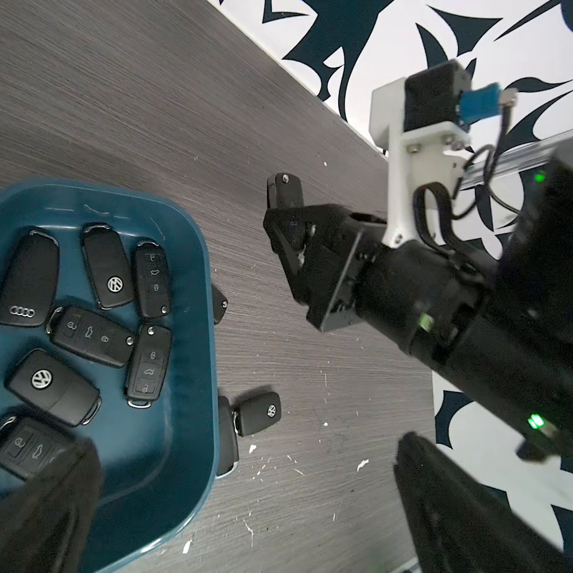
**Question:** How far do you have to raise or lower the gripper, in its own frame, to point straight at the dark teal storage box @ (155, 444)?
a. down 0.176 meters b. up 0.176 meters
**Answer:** a. down 0.176 meters

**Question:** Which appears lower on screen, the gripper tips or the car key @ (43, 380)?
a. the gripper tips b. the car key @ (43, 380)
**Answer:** a. the gripper tips

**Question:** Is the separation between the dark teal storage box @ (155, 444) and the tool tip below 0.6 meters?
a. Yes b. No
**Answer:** a. Yes

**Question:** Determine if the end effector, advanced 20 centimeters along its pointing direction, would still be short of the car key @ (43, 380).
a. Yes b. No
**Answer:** b. No

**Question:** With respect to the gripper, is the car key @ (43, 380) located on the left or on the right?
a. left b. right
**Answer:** a. left

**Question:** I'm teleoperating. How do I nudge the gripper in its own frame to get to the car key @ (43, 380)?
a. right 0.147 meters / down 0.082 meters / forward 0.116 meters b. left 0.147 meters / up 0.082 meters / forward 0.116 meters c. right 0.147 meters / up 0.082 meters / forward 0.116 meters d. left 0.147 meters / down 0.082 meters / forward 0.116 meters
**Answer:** d. left 0.147 meters / down 0.082 meters / forward 0.116 meters

